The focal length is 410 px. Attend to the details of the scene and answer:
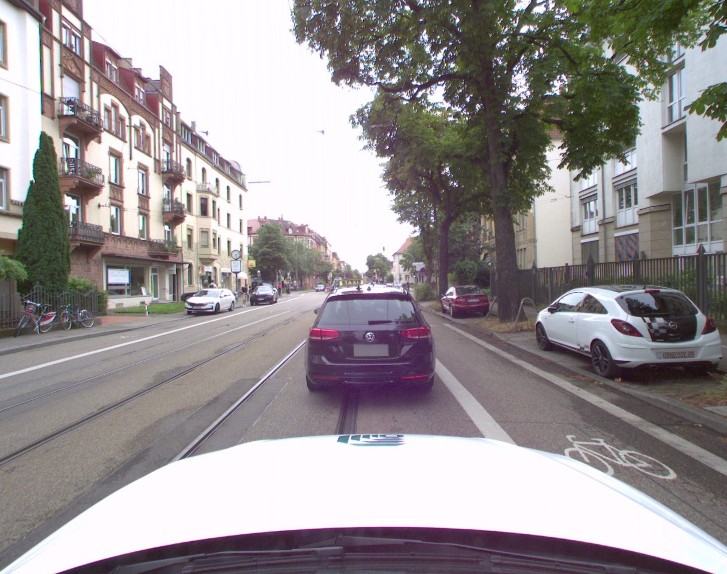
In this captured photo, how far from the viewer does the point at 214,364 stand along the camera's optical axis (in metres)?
7.87

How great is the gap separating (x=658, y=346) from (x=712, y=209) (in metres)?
18.3

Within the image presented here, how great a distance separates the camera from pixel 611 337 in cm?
644

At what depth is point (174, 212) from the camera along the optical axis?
3484 cm

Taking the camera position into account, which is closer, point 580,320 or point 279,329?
point 580,320

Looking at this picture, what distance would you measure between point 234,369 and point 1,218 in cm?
1930

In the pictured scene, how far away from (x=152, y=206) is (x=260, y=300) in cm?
1143

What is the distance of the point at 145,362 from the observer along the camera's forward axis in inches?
333

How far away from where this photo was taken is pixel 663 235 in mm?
20313

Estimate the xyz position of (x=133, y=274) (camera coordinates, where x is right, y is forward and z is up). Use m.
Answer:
(-19.79, 34.96, 1.10)

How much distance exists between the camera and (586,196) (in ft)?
88.0

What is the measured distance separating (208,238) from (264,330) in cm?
3166

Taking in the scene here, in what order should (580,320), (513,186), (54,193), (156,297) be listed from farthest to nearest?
(156,297) → (54,193) → (513,186) → (580,320)

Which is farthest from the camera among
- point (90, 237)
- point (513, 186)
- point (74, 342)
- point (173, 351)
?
point (90, 237)

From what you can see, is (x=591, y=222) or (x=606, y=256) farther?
(x=591, y=222)

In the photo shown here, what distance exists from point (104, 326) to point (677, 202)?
1078 inches

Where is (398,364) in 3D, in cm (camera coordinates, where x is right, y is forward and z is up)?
(42, 493, -93)

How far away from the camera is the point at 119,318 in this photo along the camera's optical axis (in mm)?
20253

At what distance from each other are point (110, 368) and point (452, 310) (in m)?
13.7

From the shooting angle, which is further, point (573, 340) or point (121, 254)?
point (121, 254)

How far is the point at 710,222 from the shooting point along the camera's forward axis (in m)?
17.8

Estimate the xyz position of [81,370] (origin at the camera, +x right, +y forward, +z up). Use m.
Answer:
(-5.36, 7.76, -1.57)

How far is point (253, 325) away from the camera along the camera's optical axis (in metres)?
15.6
